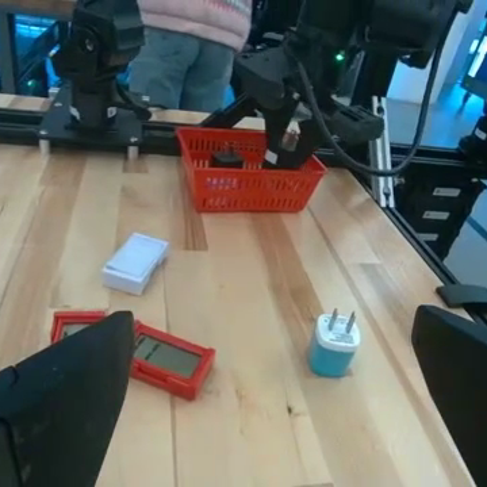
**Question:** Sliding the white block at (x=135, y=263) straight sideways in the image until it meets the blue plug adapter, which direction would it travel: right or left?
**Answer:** Right.

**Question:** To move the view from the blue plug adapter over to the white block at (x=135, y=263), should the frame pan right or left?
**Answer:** Left.

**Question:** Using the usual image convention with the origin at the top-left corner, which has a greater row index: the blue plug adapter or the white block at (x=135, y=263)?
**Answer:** The blue plug adapter.

